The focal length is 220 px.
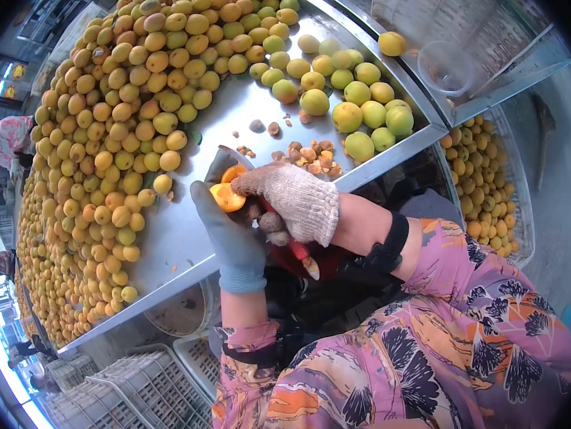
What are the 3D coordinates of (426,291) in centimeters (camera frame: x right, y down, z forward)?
(16.8, 9.0, 21.1)

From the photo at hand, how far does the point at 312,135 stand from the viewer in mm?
354

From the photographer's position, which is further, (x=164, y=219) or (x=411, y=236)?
(x=164, y=219)

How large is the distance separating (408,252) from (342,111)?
0.708 feet

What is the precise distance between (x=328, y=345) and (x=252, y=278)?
0.448 ft

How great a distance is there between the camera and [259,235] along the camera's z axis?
0.280m

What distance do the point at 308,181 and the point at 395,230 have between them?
103 millimetres

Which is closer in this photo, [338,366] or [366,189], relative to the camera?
[338,366]

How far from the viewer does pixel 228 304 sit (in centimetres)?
25.0

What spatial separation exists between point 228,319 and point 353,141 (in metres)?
0.305

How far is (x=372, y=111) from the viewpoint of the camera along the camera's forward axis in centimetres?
29.1

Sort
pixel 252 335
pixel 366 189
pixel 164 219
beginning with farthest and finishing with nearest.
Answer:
pixel 366 189
pixel 164 219
pixel 252 335

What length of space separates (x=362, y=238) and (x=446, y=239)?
0.330 ft

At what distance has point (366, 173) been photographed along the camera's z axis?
282 millimetres

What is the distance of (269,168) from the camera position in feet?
0.713

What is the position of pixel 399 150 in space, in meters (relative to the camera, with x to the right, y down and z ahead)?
(0.162, -0.092, 0.274)

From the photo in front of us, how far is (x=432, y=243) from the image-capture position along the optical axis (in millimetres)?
193

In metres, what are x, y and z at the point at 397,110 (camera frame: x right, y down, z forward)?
(0.159, -0.148, 0.258)

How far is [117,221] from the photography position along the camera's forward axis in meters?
0.354

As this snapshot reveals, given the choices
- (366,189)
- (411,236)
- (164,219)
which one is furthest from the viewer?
(366,189)

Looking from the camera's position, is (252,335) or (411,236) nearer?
(411,236)

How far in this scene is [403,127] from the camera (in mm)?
269

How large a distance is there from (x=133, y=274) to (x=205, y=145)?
0.357m
